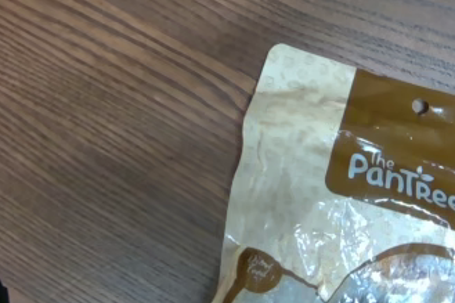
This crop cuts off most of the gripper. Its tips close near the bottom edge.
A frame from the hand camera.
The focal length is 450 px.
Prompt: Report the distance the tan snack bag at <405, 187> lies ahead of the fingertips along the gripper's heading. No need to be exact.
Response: I'd say 98 millimetres.

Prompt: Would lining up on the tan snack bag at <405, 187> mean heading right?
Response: Yes

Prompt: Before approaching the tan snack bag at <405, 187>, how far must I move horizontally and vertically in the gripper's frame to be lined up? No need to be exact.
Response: It's 75 millimetres right and 34 millimetres down in the gripper's frame.

